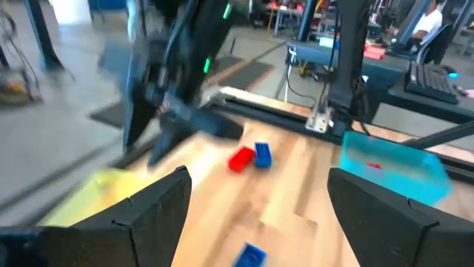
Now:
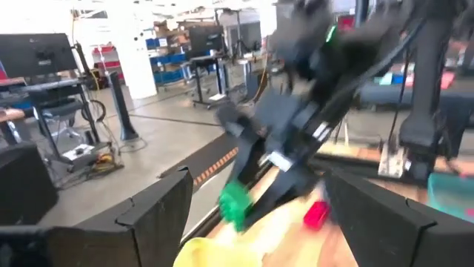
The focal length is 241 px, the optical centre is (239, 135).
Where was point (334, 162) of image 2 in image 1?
[269, 114]
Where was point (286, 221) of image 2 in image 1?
[212, 162]
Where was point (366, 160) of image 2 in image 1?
[298, 115]
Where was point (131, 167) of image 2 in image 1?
[52, 103]
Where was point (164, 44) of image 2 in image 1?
out of view
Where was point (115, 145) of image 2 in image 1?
[31, 75]
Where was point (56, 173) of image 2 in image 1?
out of view
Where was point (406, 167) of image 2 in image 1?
[330, 125]
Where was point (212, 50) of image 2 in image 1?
out of view
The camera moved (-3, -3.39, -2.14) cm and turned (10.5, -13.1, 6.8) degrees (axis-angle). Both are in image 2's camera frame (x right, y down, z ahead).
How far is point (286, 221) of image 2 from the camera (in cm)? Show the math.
Same point in image 1: (212, 162)
Lens distortion: small
Without the rotation = (212, 162) rotated by (-10.5, 13.1, -6.8) degrees = (274, 208)
Shift in y = 208 − 221 = -13 px
Pixels from centre = 208 − 135 = 73 px
Depth = (focal length × move down − pixels from centre × move ahead) ÷ shift = (241 × (-3.39) − 73 × (-2.14)) ÷ (-13) = (-816.99 − (-156.22)) ÷ (-13) = -660.77 ÷ (-13) = 50.8 cm
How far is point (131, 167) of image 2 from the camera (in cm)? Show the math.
Same point in image 1: (52, 103)
Lens distortion: small
Without the rotation = (52, 103) rotated by (-10.5, 13.1, -6.8) degrees = (128, 165)
Shift in x = 128 − 131 = -3 px, too small to triangulate
Estimated depth ≈ 275.2 cm
